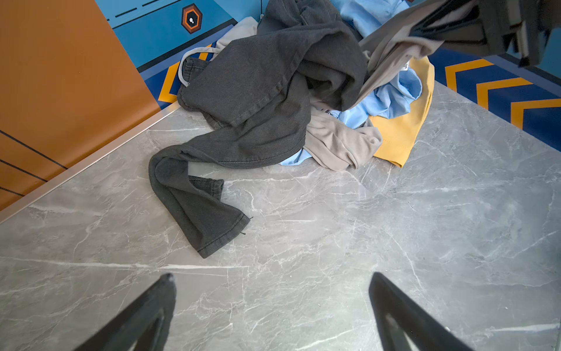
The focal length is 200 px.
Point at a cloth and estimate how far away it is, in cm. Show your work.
Position in the image: (339, 146)
Opposite edges: (332, 169), (346, 126)
Apparent size = √((346 − 332)² + (169 − 126)²) = 45 px
Real size ≈ 7.9 cm
Depth = focal length × real size / apparent size = 200 × 7.9 / 45 = 35.1 cm
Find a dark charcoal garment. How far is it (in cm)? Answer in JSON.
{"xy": [250, 89], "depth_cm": 37.2}
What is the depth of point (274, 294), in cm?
28.5
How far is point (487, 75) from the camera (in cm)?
48.1
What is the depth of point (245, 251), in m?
0.309
